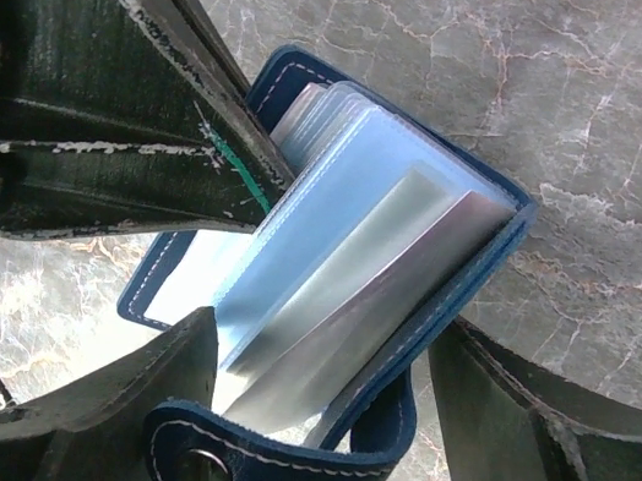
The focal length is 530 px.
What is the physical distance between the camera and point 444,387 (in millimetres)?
130

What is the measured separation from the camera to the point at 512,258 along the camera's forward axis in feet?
0.539

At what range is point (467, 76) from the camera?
0.170m

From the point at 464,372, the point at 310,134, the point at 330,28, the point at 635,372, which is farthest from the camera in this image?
the point at 330,28

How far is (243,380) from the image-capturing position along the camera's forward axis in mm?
136

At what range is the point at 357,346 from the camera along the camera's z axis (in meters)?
0.124

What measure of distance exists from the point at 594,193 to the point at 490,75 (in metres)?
0.048

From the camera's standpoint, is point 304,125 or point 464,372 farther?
point 304,125

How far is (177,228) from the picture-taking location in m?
0.133

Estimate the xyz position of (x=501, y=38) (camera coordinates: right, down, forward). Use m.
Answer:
(0.056, -0.063, 0.165)

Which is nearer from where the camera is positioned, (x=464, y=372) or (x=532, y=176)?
(x=464, y=372)

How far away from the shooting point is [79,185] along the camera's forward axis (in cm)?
12.3

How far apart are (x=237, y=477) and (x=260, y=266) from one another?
56 mm

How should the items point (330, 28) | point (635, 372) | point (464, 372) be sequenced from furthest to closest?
point (330, 28), point (635, 372), point (464, 372)

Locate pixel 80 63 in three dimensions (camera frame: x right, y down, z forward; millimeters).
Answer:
(-47, -35, 105)

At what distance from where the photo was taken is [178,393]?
0.108 meters

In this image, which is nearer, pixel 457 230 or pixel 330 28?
pixel 457 230

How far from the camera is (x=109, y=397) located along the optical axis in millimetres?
84

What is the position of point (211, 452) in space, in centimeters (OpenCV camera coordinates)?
(-1.8, 3.4, 8.4)

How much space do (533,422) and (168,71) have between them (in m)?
0.093

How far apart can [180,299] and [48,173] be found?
5.7 centimetres

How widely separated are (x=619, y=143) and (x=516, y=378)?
0.306ft

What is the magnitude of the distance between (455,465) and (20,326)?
9.79 inches
